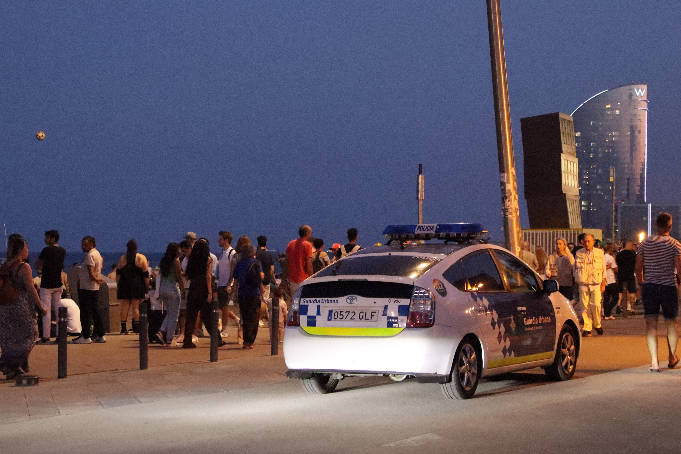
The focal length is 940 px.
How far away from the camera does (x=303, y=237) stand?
627 inches

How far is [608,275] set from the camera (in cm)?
2203

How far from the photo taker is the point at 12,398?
980 cm

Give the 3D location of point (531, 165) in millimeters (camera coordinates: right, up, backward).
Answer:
(8358, 2668, -41400)

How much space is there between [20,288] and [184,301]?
5761 millimetres

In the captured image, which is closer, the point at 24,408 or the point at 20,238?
the point at 24,408

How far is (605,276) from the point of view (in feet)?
68.2

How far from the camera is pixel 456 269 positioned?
9755mm

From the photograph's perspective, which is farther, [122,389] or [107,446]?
[122,389]

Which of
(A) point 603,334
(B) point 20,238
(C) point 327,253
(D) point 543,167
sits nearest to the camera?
(B) point 20,238

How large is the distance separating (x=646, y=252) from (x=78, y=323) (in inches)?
393

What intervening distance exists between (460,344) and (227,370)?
399cm

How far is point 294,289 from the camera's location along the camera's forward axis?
1597cm

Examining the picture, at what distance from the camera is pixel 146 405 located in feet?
31.0

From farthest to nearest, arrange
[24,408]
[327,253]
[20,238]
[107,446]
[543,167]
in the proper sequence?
[543,167], [327,253], [20,238], [24,408], [107,446]

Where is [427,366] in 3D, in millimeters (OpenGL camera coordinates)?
(830, -1325, -9000)

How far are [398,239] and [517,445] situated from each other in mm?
4528

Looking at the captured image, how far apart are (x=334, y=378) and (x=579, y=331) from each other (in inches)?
137

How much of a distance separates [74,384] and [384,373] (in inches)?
155

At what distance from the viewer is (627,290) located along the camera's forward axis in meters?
24.7

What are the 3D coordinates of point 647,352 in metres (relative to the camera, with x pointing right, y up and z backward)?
(4.64, -1.90, -14.35)

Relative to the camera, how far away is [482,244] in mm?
10498

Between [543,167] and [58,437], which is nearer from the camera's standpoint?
[58,437]
